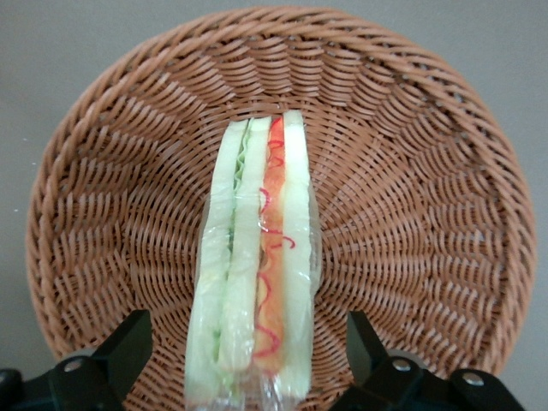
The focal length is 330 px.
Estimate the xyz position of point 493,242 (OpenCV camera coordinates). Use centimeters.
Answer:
(12.6, 1.9, 19.1)

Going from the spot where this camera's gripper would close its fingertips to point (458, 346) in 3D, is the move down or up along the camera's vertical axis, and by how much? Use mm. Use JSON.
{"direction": "down", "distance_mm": 34}

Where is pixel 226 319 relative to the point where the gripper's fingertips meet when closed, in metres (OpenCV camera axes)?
(-0.007, -0.010, -0.036)

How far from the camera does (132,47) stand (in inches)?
8.67

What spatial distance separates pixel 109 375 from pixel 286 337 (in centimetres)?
6.3

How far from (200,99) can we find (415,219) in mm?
161

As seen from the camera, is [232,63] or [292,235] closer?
[292,235]

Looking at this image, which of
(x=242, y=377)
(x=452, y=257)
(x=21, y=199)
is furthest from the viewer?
(x=21, y=199)

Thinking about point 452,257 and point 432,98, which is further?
point 452,257

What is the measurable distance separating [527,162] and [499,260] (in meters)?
0.090

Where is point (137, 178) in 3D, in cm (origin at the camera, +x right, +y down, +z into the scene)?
(-9.5, -2.1, 22.6)

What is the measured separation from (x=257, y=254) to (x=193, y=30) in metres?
0.118

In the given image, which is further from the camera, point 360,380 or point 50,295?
point 50,295

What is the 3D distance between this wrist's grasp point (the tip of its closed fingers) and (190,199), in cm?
9.8

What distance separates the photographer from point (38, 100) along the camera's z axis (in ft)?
0.746

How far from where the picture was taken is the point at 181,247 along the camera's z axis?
0.768 feet

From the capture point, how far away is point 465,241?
0.207 m

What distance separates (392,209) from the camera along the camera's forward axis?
0.732ft

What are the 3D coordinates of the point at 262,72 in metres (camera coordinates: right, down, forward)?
(-0.008, -0.080, 0.192)

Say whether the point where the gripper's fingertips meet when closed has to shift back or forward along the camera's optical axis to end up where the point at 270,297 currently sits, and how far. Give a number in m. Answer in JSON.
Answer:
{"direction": "back", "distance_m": 0.031}

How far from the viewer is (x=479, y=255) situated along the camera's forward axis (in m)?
0.201

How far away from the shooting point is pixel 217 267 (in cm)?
14.1

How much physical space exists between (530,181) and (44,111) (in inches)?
13.61

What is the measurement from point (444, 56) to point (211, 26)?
0.508 ft

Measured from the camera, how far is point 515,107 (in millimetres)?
226

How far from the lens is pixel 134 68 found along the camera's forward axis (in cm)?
17.2

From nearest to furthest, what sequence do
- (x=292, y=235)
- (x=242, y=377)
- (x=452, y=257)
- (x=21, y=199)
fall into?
(x=242, y=377), (x=292, y=235), (x=452, y=257), (x=21, y=199)
